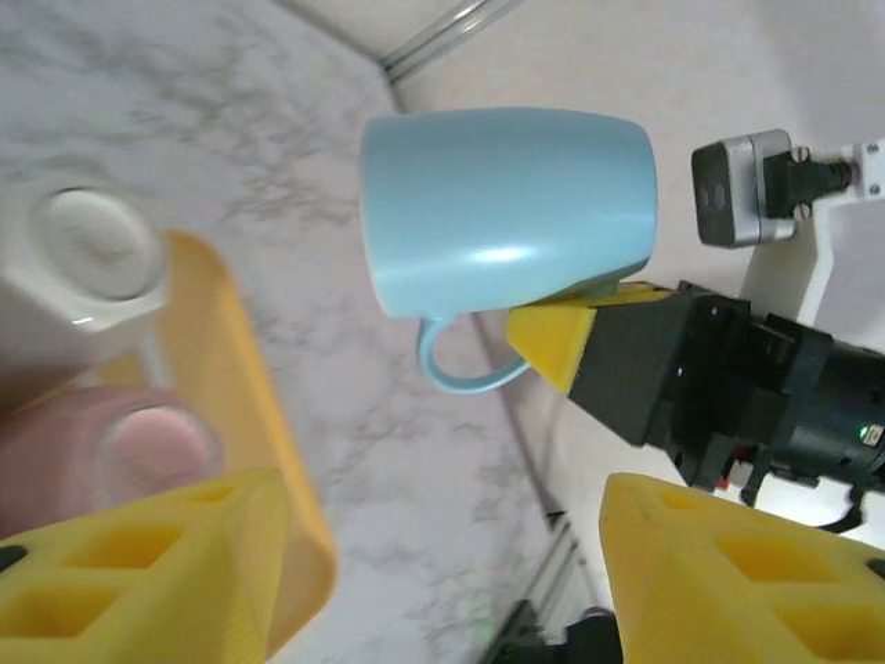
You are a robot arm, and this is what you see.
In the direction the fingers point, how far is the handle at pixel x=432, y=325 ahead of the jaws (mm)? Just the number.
129
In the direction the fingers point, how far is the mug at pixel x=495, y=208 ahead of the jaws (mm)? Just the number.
115
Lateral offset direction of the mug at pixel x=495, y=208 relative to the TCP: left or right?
right
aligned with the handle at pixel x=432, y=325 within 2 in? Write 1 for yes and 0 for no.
1
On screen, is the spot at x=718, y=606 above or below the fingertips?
below
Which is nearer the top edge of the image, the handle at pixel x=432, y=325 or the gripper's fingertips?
the handle at pixel x=432, y=325
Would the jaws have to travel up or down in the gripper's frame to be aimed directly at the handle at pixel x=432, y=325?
down
